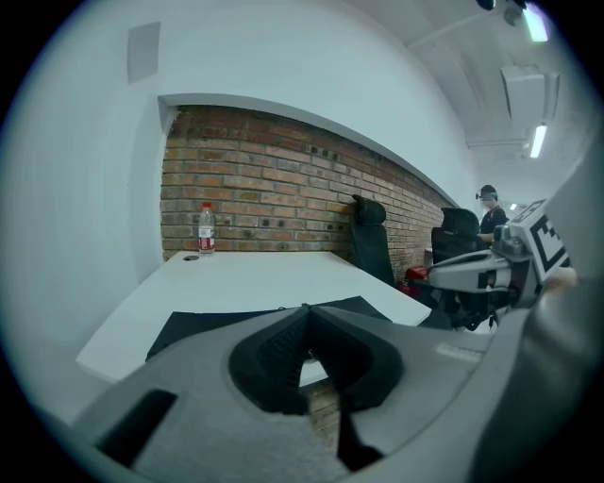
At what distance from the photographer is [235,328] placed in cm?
6.9

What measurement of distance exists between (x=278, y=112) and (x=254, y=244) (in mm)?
633

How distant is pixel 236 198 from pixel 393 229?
3.732 feet

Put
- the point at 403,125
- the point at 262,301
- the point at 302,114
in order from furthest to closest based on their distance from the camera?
the point at 403,125 > the point at 302,114 > the point at 262,301

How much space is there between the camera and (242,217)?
629mm

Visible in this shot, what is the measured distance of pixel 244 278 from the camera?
422mm

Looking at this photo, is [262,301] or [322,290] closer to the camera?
[262,301]

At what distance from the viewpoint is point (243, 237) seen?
64.9cm

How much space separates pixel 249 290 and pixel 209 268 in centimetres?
20.2

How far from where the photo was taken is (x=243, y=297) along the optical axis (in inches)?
12.94

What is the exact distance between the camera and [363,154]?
0.81 metres

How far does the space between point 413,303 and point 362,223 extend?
0.45 m

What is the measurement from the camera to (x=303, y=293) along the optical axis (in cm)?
38.4

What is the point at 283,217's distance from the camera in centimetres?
70.6

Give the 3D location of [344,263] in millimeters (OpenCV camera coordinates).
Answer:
(188, 116, 663)

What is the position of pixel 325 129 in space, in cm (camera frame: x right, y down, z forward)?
(11.0, -61.4, 68.2)

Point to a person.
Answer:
[488,211]

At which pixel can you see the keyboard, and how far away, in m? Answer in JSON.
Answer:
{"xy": [203, 325], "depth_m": 0.203}

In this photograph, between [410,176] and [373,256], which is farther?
[410,176]
